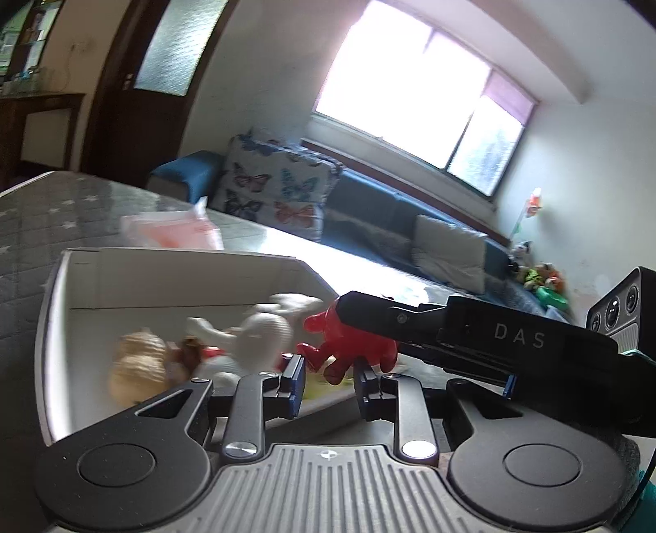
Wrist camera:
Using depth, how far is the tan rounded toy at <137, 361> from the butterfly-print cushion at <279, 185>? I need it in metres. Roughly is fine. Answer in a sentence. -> Going straight from the tan rounded toy at <137, 361> to the butterfly-print cushion at <279, 185> covers 1.5 m.
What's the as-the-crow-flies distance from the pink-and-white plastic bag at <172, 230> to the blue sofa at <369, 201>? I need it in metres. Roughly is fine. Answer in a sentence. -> A string stretched from the pink-and-white plastic bag at <172, 230> to the blue sofa at <369, 201> would measure 1.8 m.
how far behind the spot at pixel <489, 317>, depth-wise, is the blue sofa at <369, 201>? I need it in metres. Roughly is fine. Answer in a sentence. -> The additional distance from the camera to the blue sofa at <369, 201>, beyond the spot at pixel <489, 317>, is 1.9 m.
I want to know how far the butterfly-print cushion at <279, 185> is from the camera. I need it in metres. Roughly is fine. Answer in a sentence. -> From the viewpoint of this photo, the butterfly-print cushion at <279, 185> is 1.6 m away.
